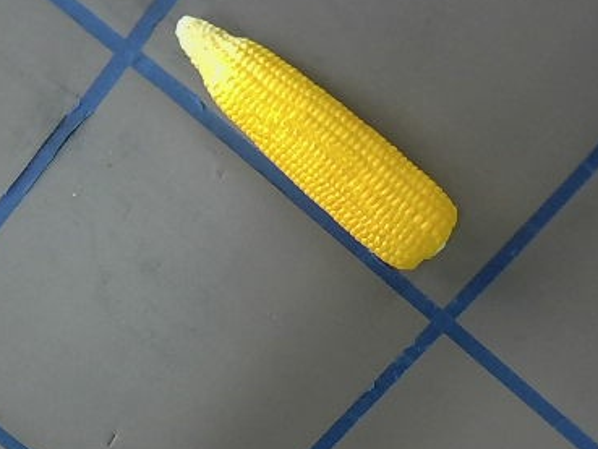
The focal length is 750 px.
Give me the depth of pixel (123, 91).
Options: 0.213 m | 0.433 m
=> 0.433 m
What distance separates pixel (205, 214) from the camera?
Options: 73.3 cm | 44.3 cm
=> 44.3 cm
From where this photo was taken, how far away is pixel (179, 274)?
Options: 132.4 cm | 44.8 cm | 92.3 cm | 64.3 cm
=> 44.8 cm
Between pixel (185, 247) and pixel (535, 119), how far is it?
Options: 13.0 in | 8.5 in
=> 8.5 in
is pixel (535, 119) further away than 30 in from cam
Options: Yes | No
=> No
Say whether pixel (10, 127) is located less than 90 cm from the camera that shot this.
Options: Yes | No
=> Yes
